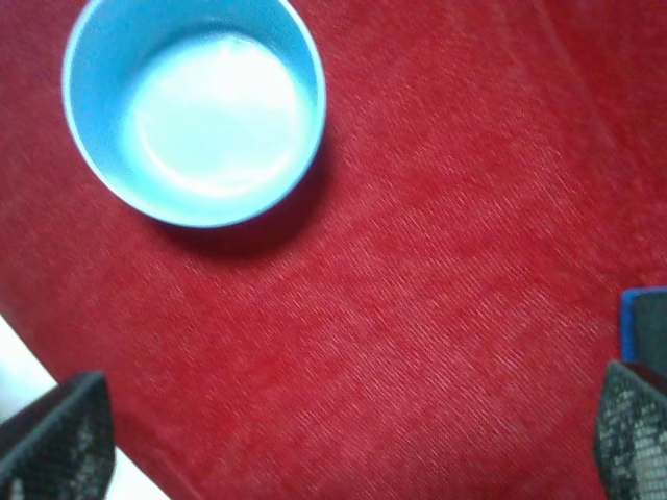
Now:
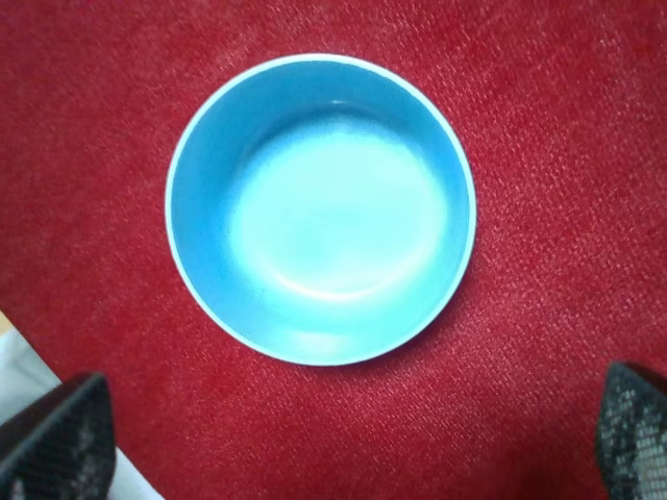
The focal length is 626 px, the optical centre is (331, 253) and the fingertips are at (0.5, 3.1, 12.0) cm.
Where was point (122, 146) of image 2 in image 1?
[29, 56]
